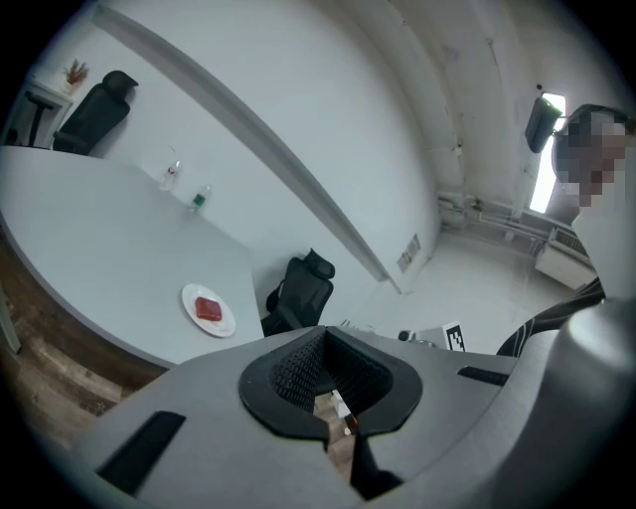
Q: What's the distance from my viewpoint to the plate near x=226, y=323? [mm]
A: about 312 mm
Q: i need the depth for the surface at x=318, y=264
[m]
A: about 1.294 m
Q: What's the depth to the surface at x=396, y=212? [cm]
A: about 158.2 cm
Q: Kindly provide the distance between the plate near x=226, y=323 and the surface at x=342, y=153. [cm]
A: about 126.5 cm
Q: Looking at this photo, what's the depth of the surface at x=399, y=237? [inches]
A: about 70.4 in
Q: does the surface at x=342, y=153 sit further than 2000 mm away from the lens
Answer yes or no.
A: no
